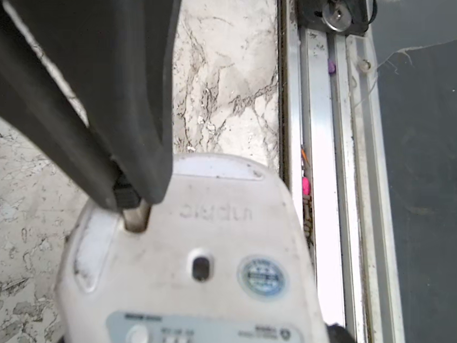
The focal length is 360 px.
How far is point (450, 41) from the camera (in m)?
0.384
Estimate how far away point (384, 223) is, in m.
0.301
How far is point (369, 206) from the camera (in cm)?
30.3
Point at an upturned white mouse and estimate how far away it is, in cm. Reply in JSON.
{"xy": [184, 256], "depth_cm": 9.4}
